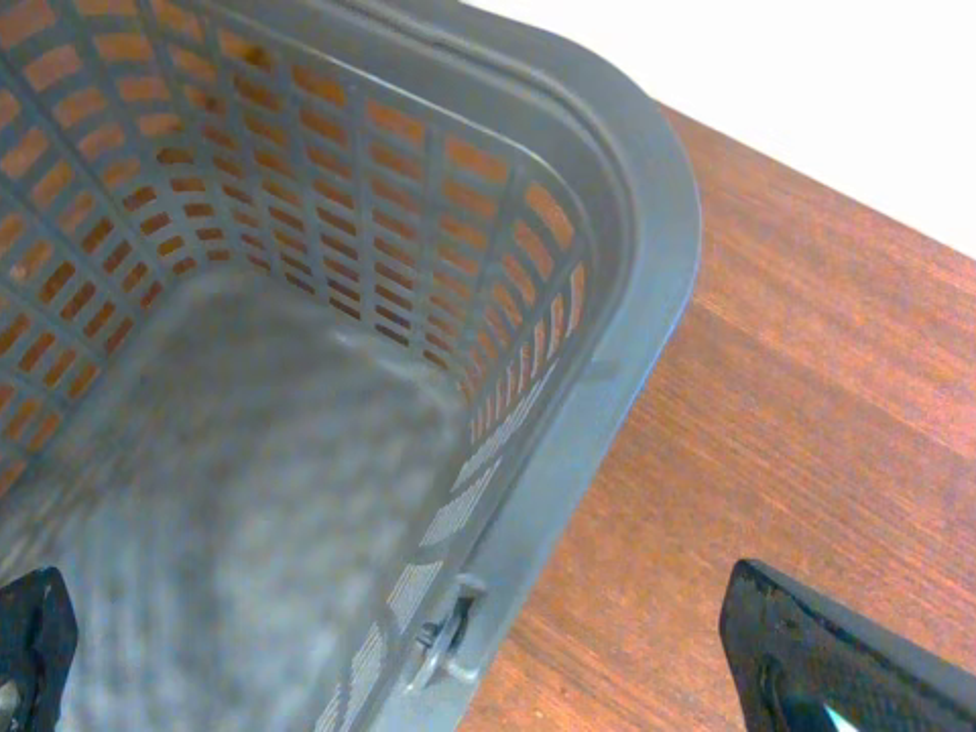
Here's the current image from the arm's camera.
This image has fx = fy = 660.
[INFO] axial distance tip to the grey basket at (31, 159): 28 centimeters
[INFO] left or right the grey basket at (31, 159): Left
